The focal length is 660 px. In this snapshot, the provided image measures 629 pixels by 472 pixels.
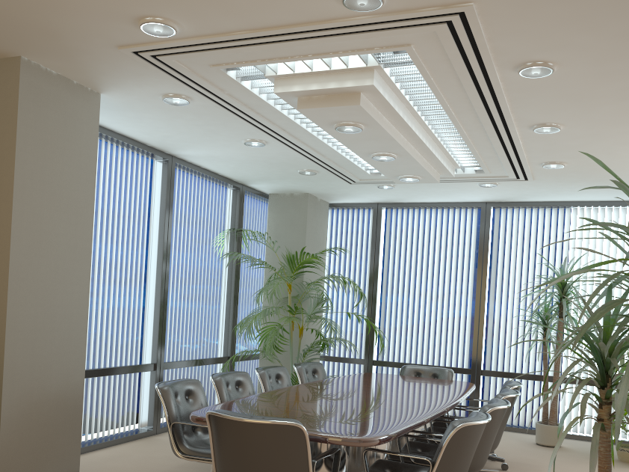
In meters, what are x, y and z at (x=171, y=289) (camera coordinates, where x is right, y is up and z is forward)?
(-1.64, -0.61, 7.49)

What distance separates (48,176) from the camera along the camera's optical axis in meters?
4.71

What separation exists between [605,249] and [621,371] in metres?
6.75

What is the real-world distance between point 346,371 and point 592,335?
7.69 m

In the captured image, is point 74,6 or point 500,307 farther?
point 500,307

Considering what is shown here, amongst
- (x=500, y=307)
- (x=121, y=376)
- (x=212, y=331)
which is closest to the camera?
(x=121, y=376)

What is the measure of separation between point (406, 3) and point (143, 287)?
4474 mm

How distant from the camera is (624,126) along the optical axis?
17.5 ft

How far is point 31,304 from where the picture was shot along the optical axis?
4.53 metres

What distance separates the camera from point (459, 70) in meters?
4.33

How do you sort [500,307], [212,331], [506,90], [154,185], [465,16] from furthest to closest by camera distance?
[500,307], [212,331], [154,185], [506,90], [465,16]

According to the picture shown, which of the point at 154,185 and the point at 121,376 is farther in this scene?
the point at 154,185

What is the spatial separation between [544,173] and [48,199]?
16.4ft

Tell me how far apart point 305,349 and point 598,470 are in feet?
23.4

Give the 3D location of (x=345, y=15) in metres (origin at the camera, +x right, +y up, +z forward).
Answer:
(0.16, 1.16, 3.66)

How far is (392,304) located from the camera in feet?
31.2

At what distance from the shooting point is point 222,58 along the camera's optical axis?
4.37 metres

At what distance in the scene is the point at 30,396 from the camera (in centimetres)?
449

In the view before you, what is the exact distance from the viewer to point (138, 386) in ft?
22.7

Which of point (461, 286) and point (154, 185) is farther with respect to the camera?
point (461, 286)

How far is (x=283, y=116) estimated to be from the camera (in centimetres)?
554

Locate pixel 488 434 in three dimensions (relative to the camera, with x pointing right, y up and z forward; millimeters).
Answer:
(1268, -1439, 4702)

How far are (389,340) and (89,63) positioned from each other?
20.1ft
